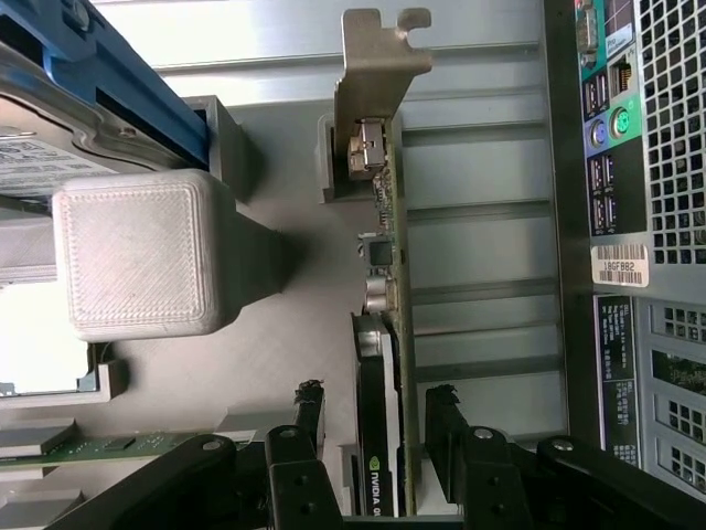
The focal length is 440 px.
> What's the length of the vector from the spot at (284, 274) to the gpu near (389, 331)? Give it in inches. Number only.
3.4
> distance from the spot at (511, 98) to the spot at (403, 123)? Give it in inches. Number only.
2.2
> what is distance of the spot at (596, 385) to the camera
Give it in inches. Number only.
8.0
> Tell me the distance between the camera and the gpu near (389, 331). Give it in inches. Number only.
5.5
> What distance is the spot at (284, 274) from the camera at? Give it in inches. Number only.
8.3
